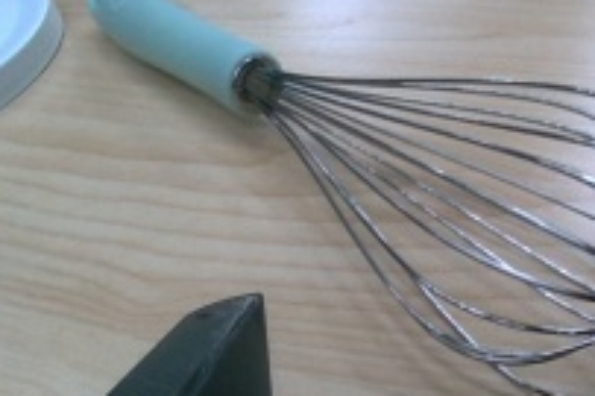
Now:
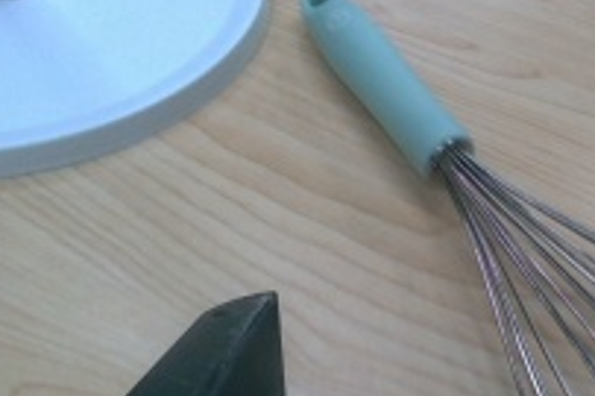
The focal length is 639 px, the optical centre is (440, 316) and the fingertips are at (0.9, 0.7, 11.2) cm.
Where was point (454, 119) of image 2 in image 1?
[250, 43]
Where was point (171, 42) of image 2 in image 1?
out of view
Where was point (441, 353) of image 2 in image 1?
[281, 261]
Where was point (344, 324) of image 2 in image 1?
[168, 261]
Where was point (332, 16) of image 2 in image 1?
out of view
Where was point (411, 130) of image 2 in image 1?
[209, 65]
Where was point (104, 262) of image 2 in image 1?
out of view
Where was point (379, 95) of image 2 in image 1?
[173, 49]
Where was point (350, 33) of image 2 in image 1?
[132, 6]
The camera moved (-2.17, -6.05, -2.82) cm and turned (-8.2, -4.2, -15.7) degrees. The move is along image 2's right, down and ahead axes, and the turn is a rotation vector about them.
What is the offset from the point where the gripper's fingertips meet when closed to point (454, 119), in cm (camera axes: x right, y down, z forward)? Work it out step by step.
Match in image 1: (250, 43)
Lens distortion: small
Without the rotation = (250, 43) rotated by (8.2, 4.2, 15.7) degrees = (385, -106)
Parallax in y = -106 − 119 = -225 px
Pixels from centre = -106 − 316 = -422 px
Depth = (focal length × move down − pixels from centre × move ahead) ÷ parallax = (639 × (-6.05) − (-422) × (-2.82)) ÷ (-225) = (-3865.95 − 1190.04) ÷ (-225) = -5055.99 ÷ (-225) = 22.5 cm
Right of the camera = (x − centre x) × depth ÷ focal length = (454 − 440) × 22.5 ÷ 639 = 0.5 cm
Down from the camera = (y − centre y) × depth ÷ focal length = (119 − 316) × 22.5 ÷ 639 = -6.9 cm
From the fingertips = (right, down, depth) − fingertips = (0.5, -6.9, 22.5) − (0.9, 0.7, 11.2) = (-0.4, -7.6, 11.3) cm
Would closing now pinch that exact spot? no
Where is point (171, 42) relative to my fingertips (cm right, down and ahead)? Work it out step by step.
Match in image 1: out of view, so can't triangulate
Depth ≈ 25.8 cm
Right of the camera ≈ -11.0 cm
Down from the camera ≈ -11.2 cm
From the fingertips = (right, down, depth) − fingertips = (-11.0, -11.2, 25.8) − (0.9, 0.7, 11.2) = (-11.9, -11.9, 14.6) cm
Would closing now pinch that exact spot? no
